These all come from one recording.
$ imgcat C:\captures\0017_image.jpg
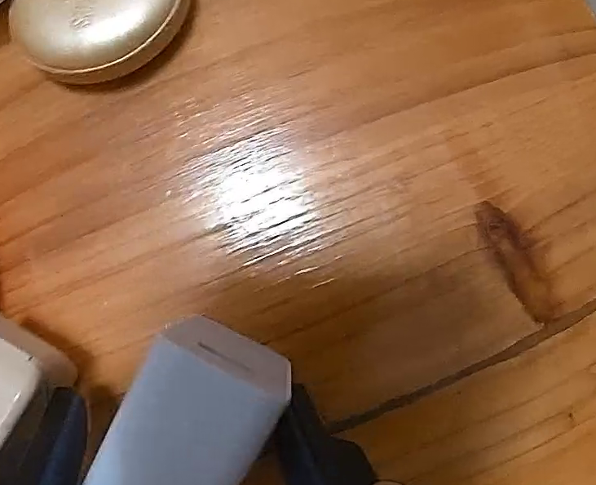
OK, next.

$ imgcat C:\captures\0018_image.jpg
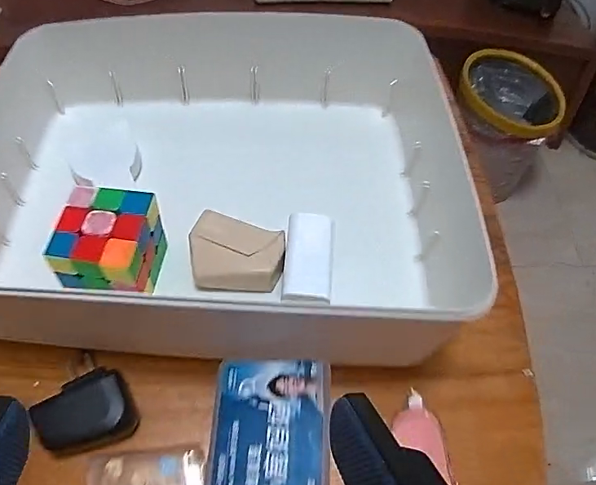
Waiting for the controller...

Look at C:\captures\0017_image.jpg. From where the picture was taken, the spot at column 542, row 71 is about 12 centimeters away.
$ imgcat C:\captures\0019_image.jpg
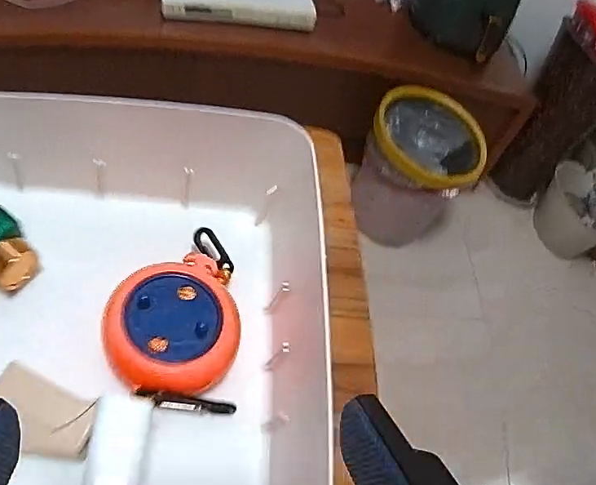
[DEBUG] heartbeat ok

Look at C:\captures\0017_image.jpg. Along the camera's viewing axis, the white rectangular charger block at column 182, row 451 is 8 centimeters out.
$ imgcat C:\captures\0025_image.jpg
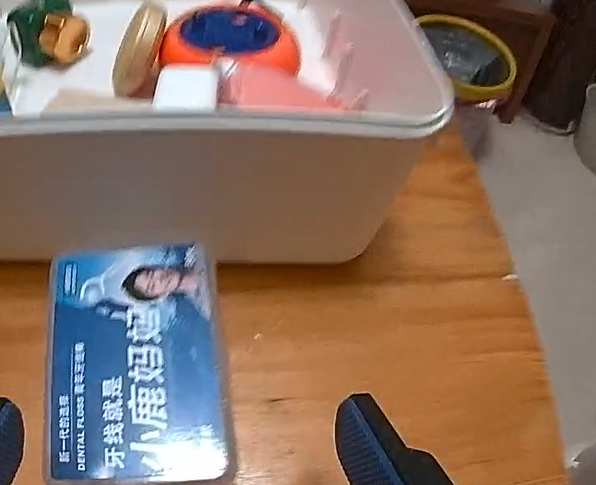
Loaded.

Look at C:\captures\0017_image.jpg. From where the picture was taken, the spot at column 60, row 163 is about 12 centimeters away.
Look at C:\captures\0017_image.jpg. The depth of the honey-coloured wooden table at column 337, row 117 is 12 centimeters.
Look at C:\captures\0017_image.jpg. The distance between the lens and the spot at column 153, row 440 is 8 centimeters.
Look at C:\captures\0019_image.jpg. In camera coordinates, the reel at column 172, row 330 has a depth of 25 centimeters.
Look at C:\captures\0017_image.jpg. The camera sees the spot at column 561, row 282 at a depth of 12 centimeters.
